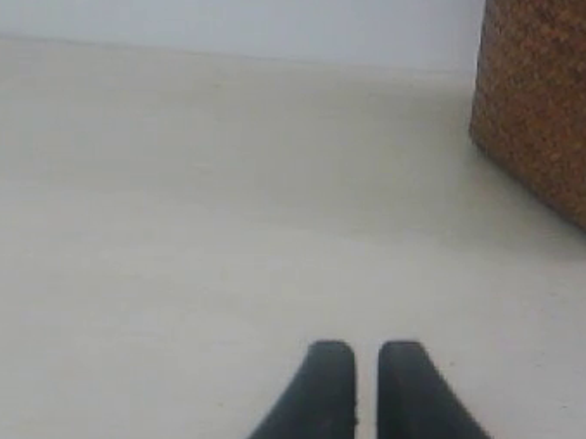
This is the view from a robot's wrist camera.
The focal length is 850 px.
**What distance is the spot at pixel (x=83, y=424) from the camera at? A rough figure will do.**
approximately 37 centimetres

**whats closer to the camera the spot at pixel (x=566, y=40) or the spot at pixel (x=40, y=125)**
the spot at pixel (x=566, y=40)

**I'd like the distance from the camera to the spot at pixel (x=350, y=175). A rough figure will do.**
approximately 53 centimetres

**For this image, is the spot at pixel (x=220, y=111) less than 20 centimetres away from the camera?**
no

